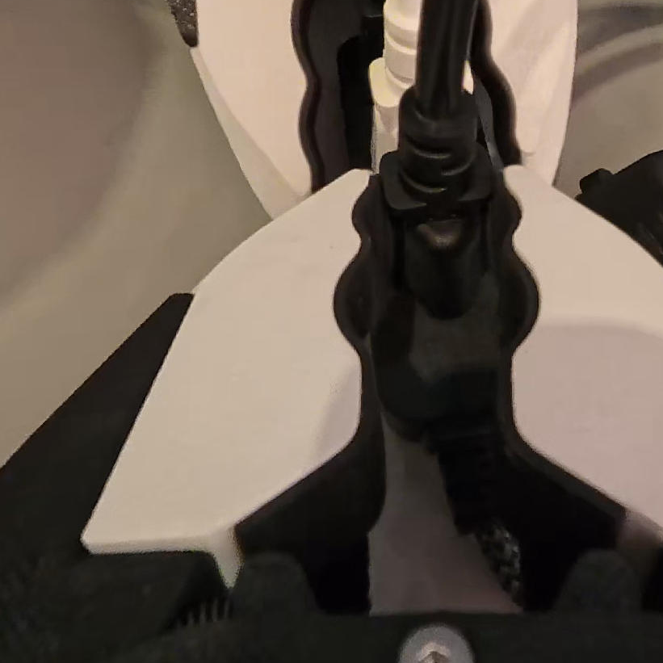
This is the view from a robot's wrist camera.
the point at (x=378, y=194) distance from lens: 11.8 centimetres
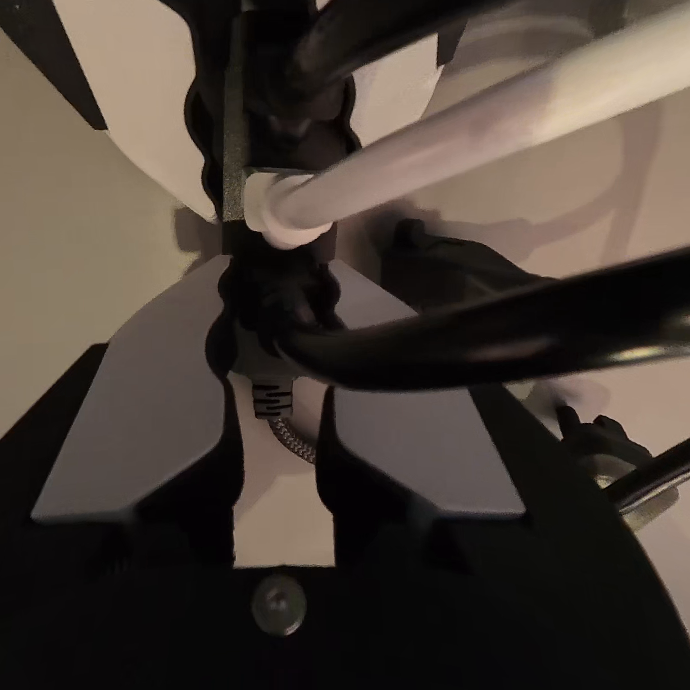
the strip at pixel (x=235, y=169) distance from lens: 11.7 centimetres
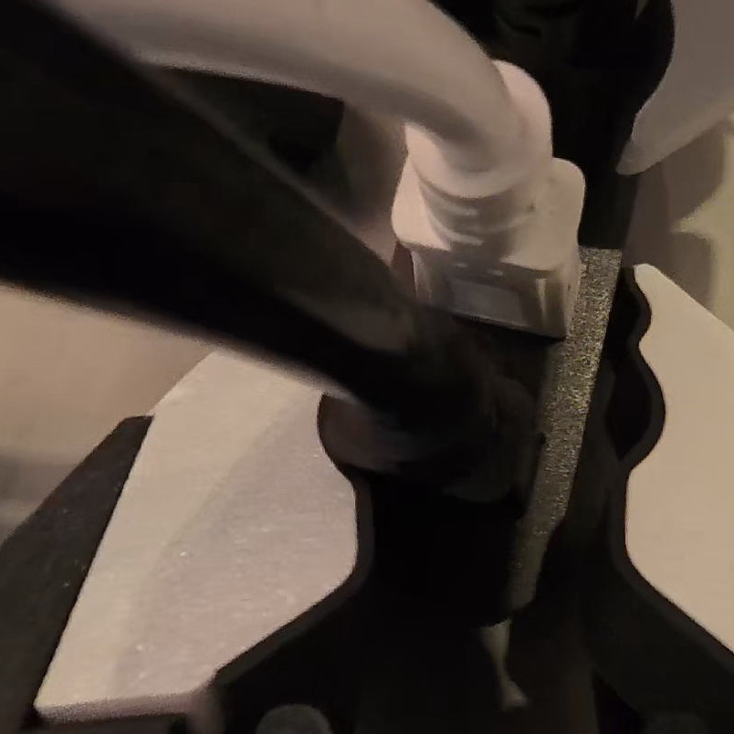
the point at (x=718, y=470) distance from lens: 8.0 centimetres
